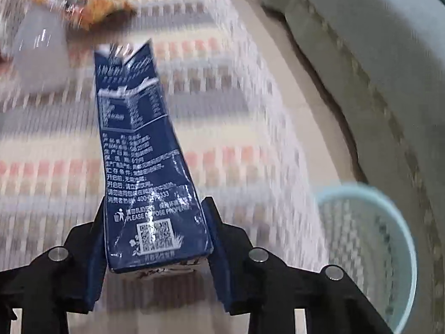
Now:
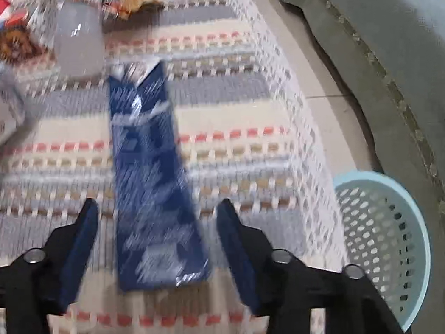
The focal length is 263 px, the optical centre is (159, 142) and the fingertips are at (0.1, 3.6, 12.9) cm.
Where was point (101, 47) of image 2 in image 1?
[65, 56]
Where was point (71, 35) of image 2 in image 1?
[34, 43]
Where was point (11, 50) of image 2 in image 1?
out of view
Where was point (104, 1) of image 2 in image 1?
[68, 6]
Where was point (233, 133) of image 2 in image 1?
[208, 154]
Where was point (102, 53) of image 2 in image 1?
[65, 62]
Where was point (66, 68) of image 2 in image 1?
[27, 80]
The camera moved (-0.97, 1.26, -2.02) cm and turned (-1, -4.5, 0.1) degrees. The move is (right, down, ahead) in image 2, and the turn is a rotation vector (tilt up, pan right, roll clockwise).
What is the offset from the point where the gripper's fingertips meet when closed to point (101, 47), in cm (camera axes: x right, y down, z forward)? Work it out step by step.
Match in image 1: (65, 56)
Lens distortion: too large to triangulate
Depth by eye ~ 22.4 cm
Right of the camera ~ -5.3 cm
Down from the camera ~ -8.6 cm
Offset = (right, down, depth) - fingertips = (-5.3, -8.6, 22.4) - (0.1, 3.6, 12.9) = (-5.4, -12.2, 9.5) cm
Is that point where the fingertips would close? no
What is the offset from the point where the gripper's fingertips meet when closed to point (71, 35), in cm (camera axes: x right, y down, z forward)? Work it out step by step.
Match in image 1: (34, 43)
Lens distortion: too large to triangulate
Depth by eye ~ 20.7 cm
Right of the camera ~ -7.7 cm
Down from the camera ~ -9.4 cm
Offset = (right, down, depth) - fingertips = (-7.7, -9.4, 20.7) - (0.1, 3.6, 12.9) = (-7.8, -13.0, 7.8) cm
Is that point where the fingertips would close? no
